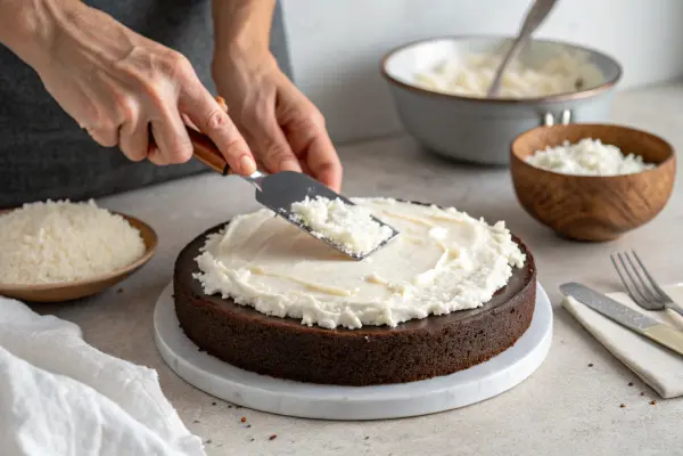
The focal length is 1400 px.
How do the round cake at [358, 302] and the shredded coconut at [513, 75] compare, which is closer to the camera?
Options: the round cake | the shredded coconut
the round cake
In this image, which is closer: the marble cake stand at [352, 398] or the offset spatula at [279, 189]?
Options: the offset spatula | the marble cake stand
the marble cake stand
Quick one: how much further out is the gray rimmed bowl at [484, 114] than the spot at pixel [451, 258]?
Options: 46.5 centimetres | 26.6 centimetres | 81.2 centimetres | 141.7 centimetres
26.6 centimetres
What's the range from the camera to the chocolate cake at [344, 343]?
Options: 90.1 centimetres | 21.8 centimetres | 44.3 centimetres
90.1 centimetres
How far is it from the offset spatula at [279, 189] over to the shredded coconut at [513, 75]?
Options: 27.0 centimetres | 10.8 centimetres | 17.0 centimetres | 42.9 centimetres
42.9 centimetres
